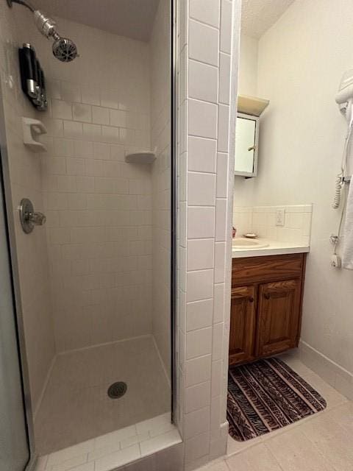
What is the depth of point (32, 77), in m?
1.030
